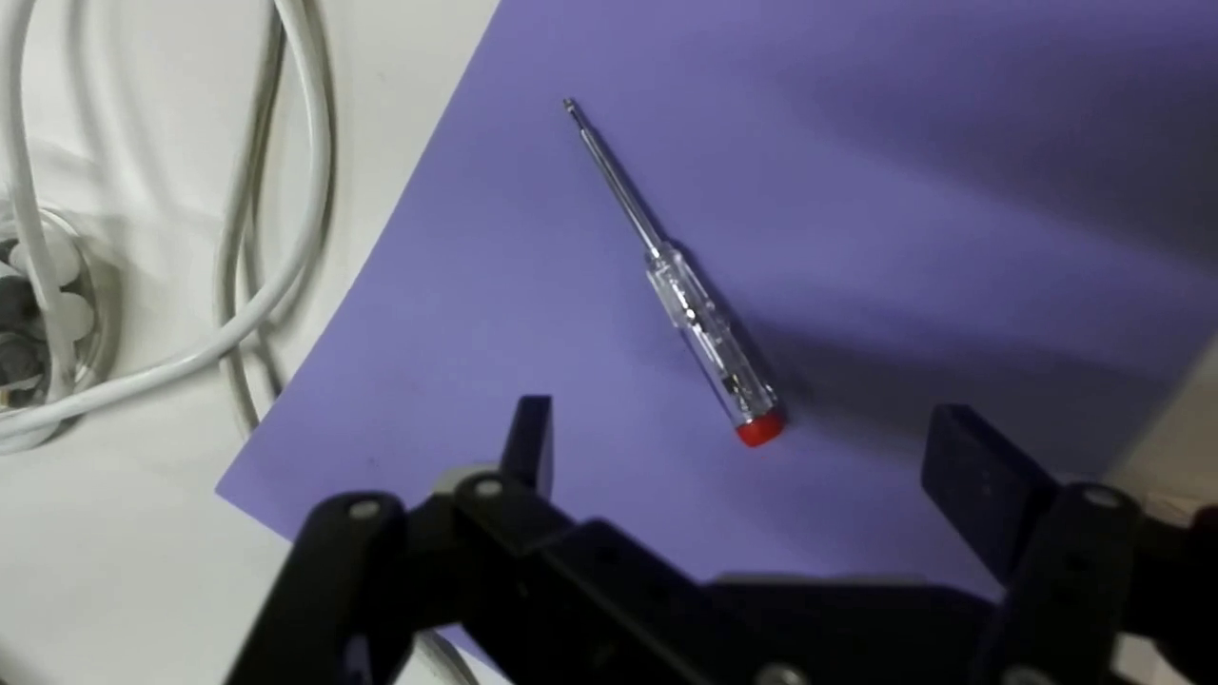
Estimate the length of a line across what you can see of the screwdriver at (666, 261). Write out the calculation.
Physical size ~ 14.0 cm
Edge pixels: (570, 98), (771, 439)
Size in pixels = sqrt((771 - 570)**2 + (439 - 98)**2) = 396 px
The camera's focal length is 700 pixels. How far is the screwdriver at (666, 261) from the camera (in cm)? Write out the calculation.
Depth = focal length * physical size / size in pixels = 700 * 14.0 / 396 = 24.7 cm
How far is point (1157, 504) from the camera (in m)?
0.212
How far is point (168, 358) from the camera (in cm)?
29.4
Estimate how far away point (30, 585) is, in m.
0.339
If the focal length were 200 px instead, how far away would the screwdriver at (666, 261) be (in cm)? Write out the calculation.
Depth = focal length * physical size / size in pixels = 200 * 14.0 / 396 = 7.1 cm
